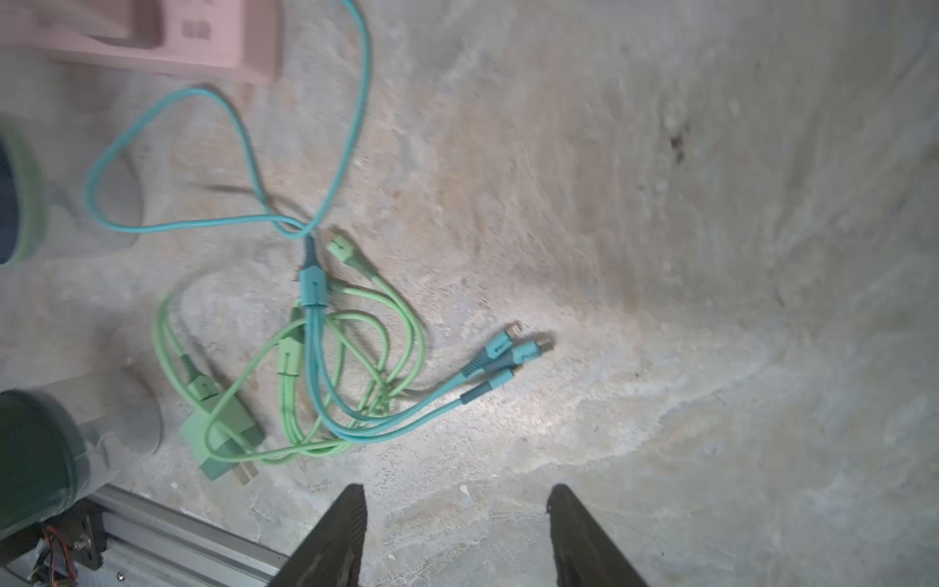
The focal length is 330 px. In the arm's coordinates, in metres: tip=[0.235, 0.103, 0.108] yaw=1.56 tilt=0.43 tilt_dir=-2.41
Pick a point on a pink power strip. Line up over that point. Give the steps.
Pink power strip: pixel (220, 35)
Where the gripper would land: (506, 384)
Error right in the image ≈ -0.153 m
Error up in the image ≈ 0.172 m
Image right, in the arm's axes = (cos(yaw), sin(yaw)) = (cos(1.56), sin(1.56)) = (0.011, 1.000)
Image up, in the arm's axes = (-sin(yaw), cos(yaw)) = (-1.000, 0.011)
Move = error right × image right + error up × image up = -0.153 × (0.011, 1.000) + 0.172 × (-1.000, 0.011) = (-0.174, -0.151) m
Target = tip + move = (0.235, 0.103) + (-0.174, -0.151) = (0.061, -0.048) m
Distance to move = √((-0.174)² + (-0.151)²) = 0.230 m
Lined up before the move (within 0.02 m)? 0.230 ≥ 0.02, so no
